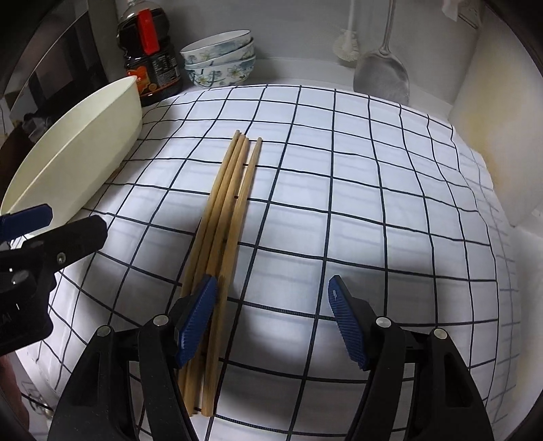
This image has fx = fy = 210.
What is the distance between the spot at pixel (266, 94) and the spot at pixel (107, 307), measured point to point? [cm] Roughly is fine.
29 cm
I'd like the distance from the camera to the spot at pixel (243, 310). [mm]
119 mm
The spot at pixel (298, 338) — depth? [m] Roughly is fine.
0.11 m
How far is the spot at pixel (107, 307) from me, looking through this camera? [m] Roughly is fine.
0.11 m
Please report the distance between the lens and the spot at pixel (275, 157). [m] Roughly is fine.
0.19 m
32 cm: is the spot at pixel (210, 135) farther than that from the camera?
no
